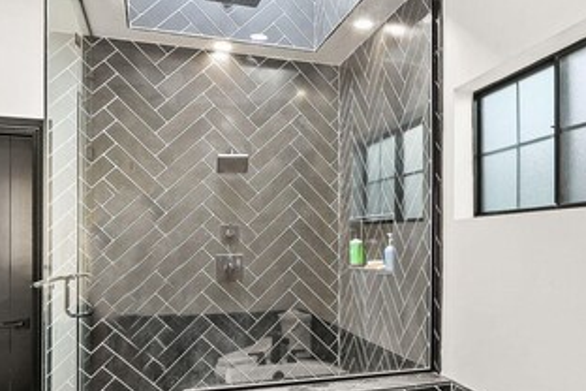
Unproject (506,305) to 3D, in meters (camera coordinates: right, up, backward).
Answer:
(0.79, -0.41, -2.04)

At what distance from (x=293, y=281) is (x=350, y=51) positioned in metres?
1.37

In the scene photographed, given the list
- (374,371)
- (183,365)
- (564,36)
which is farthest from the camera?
(183,365)

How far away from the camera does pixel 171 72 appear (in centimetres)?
345

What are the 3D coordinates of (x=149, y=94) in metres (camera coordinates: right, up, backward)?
(-0.75, 0.53, -3.45)

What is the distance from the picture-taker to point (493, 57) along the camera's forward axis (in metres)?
2.21

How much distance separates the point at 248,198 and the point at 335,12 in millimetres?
1137

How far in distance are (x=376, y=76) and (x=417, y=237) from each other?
1.00m

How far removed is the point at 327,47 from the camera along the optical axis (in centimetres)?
343

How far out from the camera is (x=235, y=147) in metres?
3.39

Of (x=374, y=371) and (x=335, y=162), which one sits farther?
(x=335, y=162)

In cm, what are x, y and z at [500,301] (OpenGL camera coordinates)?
(79, -40, -208)

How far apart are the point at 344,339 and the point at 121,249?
1.29 metres

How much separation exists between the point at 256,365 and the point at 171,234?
0.86 metres

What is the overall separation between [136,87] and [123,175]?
489 millimetres

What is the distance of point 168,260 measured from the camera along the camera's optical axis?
11.0ft

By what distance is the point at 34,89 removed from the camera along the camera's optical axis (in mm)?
3790

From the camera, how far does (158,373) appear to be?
3.37 m

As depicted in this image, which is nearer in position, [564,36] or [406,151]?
[564,36]

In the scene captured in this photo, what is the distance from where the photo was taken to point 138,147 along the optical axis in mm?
3410

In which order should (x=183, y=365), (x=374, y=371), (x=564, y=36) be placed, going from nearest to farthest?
(x=564, y=36) < (x=374, y=371) < (x=183, y=365)

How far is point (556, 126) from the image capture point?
1933mm
